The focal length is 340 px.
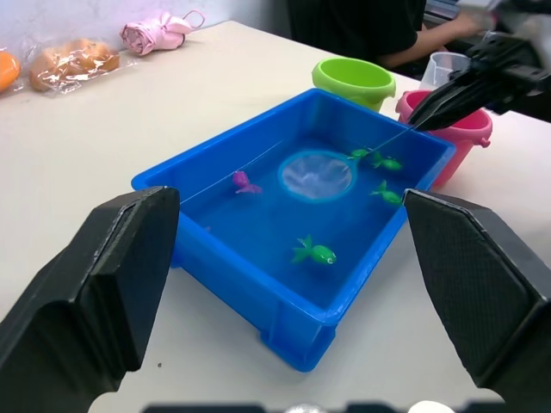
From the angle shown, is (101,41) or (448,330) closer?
(448,330)

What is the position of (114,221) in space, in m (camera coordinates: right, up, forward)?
(-0.033, -0.003, 0.068)

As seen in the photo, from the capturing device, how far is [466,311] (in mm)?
70

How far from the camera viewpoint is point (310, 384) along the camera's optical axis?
0.227 metres

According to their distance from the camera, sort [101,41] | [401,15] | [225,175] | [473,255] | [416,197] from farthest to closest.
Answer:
[401,15] → [101,41] → [225,175] → [416,197] → [473,255]

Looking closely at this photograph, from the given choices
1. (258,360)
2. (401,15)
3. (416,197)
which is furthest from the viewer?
(401,15)

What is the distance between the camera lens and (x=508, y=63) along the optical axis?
9.98 inches

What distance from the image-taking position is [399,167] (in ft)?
1.215

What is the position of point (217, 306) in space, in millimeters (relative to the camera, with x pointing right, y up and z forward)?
(-44, -79, 261)

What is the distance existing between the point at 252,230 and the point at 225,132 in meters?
0.095

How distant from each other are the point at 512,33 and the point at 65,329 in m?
0.353

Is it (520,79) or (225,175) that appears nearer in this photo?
(520,79)

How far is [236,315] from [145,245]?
201mm

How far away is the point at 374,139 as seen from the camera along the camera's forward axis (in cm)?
37.7

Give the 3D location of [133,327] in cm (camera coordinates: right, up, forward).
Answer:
(-2.8, -2.4, 6.6)

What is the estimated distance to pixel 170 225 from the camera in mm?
92

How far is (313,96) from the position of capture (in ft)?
1.296

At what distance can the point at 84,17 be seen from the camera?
0.547m

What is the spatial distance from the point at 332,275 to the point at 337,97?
0.214 m

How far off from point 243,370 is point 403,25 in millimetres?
951

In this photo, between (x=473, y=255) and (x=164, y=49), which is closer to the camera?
(x=473, y=255)

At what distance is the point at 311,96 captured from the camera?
15.44 inches

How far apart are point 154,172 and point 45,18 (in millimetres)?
433
